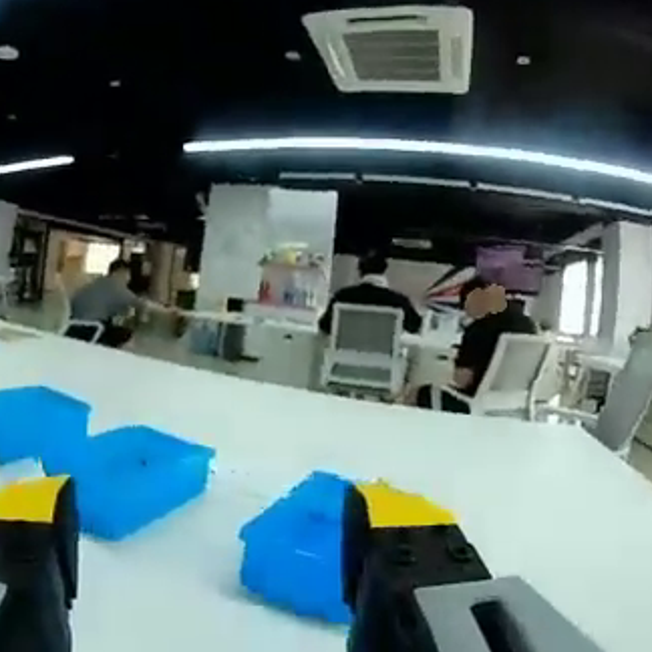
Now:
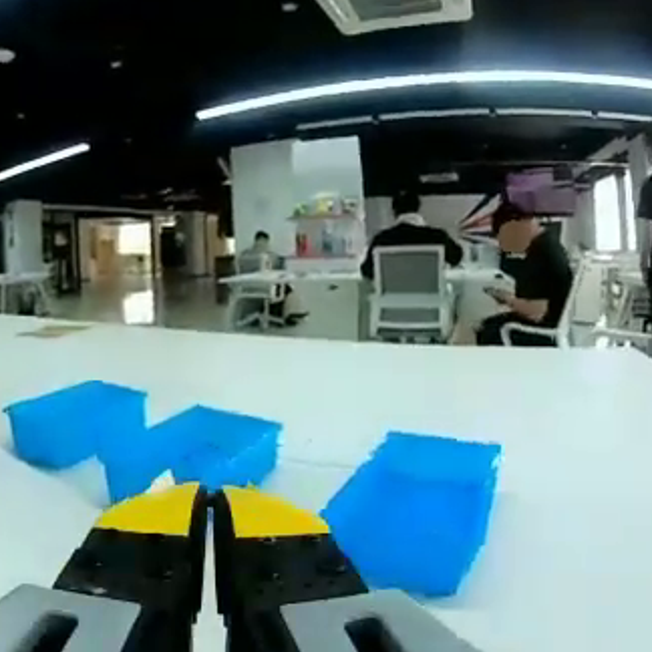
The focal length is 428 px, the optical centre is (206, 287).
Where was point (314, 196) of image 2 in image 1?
[285, 244]
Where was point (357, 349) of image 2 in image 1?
[301, 395]
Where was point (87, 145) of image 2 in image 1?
[72, 158]
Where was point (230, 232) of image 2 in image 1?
[196, 268]
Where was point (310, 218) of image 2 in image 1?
[277, 266]
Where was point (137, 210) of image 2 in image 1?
[110, 230]
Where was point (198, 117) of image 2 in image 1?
[185, 149]
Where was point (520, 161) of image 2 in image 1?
[493, 237]
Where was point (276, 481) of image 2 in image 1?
[203, 503]
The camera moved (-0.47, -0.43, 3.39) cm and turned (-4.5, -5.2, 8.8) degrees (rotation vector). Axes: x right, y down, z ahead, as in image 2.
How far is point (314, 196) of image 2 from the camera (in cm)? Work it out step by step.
Same point in image 1: (285, 244)
Lens distortion: small
Corrected for the turn = (285, 244) rotated by (4.5, 5.2, -8.8) degrees = (317, 193)
Disparity in x = 317 - 314 = 3 px, too small to triangulate
Estimated depth: about 405.6 cm
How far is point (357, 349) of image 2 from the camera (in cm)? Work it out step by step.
Same point in image 1: (301, 395)
Lens distortion: too large to triangulate
Estimated depth: about 98.5 cm
